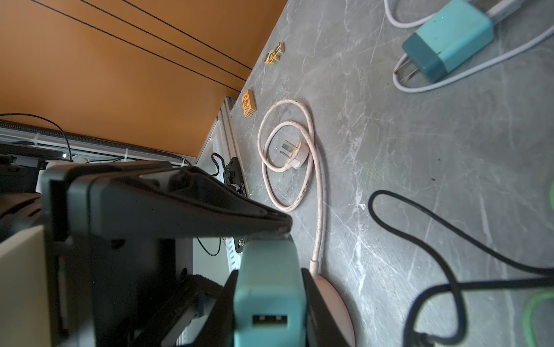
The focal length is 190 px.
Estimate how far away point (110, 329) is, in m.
0.085
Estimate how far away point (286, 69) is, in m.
0.362
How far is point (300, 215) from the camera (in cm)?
28.5
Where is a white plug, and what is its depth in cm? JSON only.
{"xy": [297, 153], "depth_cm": 26.8}
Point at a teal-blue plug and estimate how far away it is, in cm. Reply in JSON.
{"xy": [456, 33], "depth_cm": 14.9}
